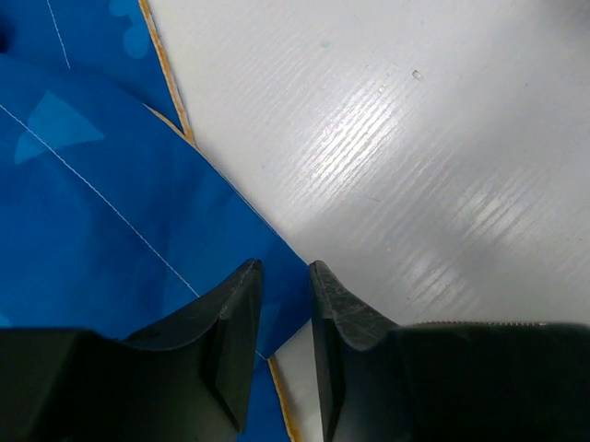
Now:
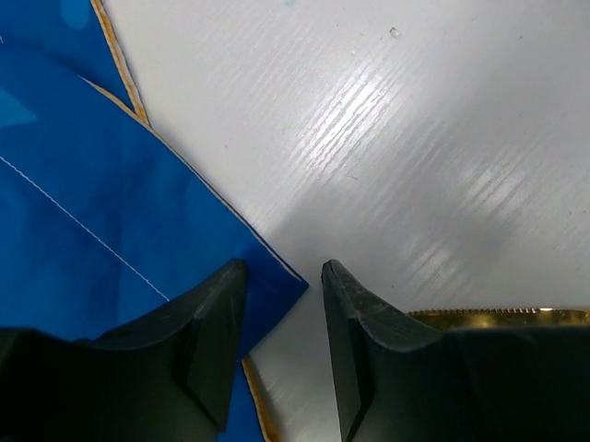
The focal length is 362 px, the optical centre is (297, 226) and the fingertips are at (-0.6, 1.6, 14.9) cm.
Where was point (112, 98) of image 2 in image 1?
[166, 121]
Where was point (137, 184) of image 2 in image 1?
[184, 198]
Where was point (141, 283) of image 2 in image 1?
[183, 286]
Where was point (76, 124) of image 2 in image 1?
[136, 143]
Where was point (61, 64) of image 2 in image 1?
[123, 90]
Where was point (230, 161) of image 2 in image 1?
[266, 180]
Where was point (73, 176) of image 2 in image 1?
[131, 188]
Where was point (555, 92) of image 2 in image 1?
[556, 133]
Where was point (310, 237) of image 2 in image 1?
[335, 251]
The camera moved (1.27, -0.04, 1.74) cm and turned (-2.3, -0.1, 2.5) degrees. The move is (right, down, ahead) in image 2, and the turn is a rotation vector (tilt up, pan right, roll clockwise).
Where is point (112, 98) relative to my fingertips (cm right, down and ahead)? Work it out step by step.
Match in image 1: (166, 121)
Lens distortion: small
Without the rotation = (166, 121) rotated by (2.3, 0.1, -2.5) degrees = (160, 111)
Shift in x = 160 - 112 = 48 px
Pixels from centre = 160 - 297 = -137 px
Depth = (focal length × move right - pixels from centre × move ahead) / shift = (362 × 1.27 - (-137) × 1.74) / 48 = (459.74 - (-238.38)) / 48 = 698.12 / 48 = 14.5 cm
Right of the camera = (x - centre x) × depth / focal length = (112 - 297) × 14.5 / 362 = -7.4 cm
Down from the camera = (y - centre y) × depth / focal length = (98 - 226) × 14.5 / 362 = -5.1 cm
Offset = (right, down, depth) - fingertips = (-7.4, -5.1, 14.5) - (-0.6, 1.6, 14.9) = (-6.8, -6.7, -0.4) cm
Is that point where the fingertips would close? no
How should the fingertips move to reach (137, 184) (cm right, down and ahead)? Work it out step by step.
Match in image 1: (184, 198)
Lens distortion: small
Without the rotation = (184, 198) rotated by (2.3, 0.1, -2.5) degrees = (183, 188)
Shift in x = 183 - 137 = 46 px
Pixels from centre = 183 - 297 = -114 px
Depth = (focal length × move right - pixels from centre × move ahead) / shift = (362 × 1.27 - (-114) × 1.74) / 46 = (459.74 - (-198.36)) / 46 = 658.1 / 46 = 14.3 cm
Right of the camera = (x - centre x) × depth / focal length = (137 - 297) × 14.3 / 362 = -6.3 cm
Down from the camera = (y - centre y) × depth / focal length = (184 - 226) × 14.3 / 362 = -1.7 cm
Offset = (right, down, depth) - fingertips = (-6.3, -1.7, 14.3) - (-0.6, 1.6, 14.9) = (-5.7, -3.3, -0.6) cm
Is that point where the fingertips would close? no
